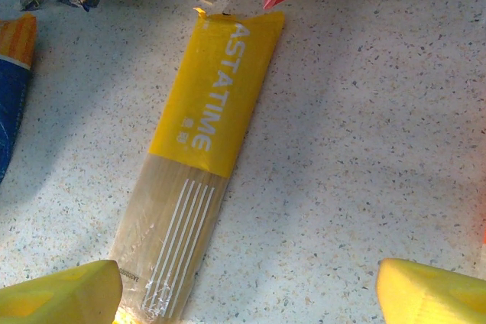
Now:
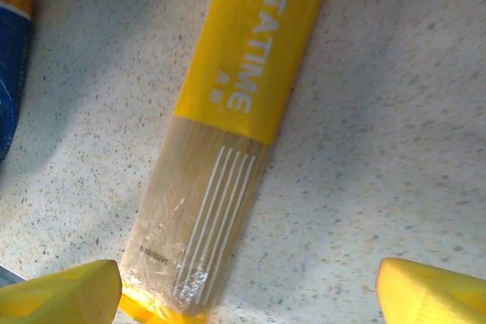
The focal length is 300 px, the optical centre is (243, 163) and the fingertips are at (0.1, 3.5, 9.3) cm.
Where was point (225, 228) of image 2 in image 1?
[188, 249]
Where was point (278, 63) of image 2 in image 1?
[233, 111]
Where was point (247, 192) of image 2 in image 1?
[208, 217]
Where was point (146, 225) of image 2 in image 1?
[121, 248]
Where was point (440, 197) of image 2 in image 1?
[365, 220]
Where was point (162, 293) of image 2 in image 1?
[133, 308]
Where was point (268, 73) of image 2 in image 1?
[225, 119]
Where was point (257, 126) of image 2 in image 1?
[215, 162]
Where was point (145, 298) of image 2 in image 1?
[118, 313]
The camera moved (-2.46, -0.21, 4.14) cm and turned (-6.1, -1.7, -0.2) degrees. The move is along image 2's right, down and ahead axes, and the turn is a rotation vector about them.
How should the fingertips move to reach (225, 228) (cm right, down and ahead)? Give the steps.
In image 1: (188, 249)
Lens distortion: small
With the camera's turn undone = (188, 249) rotated by (6.1, 1.7, 0.2) degrees = (198, 215)
Parallax in x = 198 - 225 = -27 px
Pixels from centre = 198 - 243 = -45 px
Depth = (focal length * move right - pixels from centre * move ahead) / parallax = (300 * (-2.46) - (-45) * 4.14) / (-27) = (-738 - (-186.3)) / (-27) = -551.7 / (-27) = 20.4 cm
Right of the camera = (x - centre x) * depth / focal length = (225 - 243) * 20.4 / 300 = -1.2 cm
Down from the camera = (y - centre y) * depth / focal length = (228 - 163) * 20.4 / 300 = 4.4 cm
Offset = (right, down, depth) - fingertips = (-1.2, 4.4, 20.4) - (0.1, 3.5, 9.3) = (-1.3, 0.9, 11.1) cm
Between the fingers? no
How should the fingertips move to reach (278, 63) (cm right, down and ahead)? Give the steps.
In image 1: (233, 111)
Lens distortion: small
With the camera's turn undone = (233, 111) rotated by (6.1, 1.7, 0.2) degrees = (242, 77)
Parallax in x = 242 - 278 = -36 px
Pixels from centre = 242 - 243 = -1 px
Depth = (focal length * move right - pixels from centre * move ahead) / parallax = (300 * (-2.46) - (-1) * 4.14) / (-36) = (-738 - (-4.14)) / (-36) = -733.86 / (-36) = 20.4 cm
Right of the camera = (x - centre x) * depth / focal length = (278 - 243) * 20.4 / 300 = 2.4 cm
Down from the camera = (y - centre y) * depth / focal length = (63 - 163) * 20.4 / 300 = -6.8 cm
Offset = (right, down, depth) - fingertips = (2.4, -6.8, 20.4) - (0.1, 3.5, 9.3) = (2.3, -10.3, 11.1) cm
Between the fingers? no
